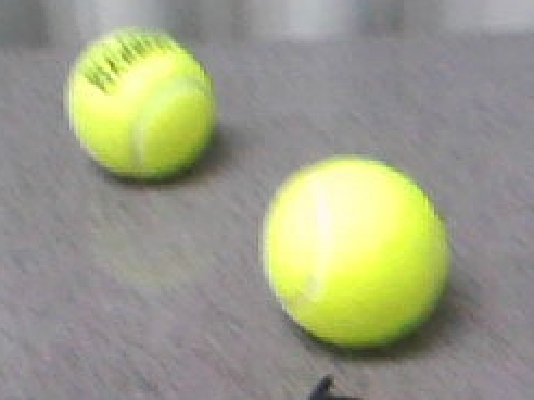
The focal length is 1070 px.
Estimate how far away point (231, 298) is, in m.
0.428
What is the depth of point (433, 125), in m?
0.561
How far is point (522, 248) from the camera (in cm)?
45.4
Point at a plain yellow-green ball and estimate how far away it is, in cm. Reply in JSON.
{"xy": [354, 248], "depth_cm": 36.8}
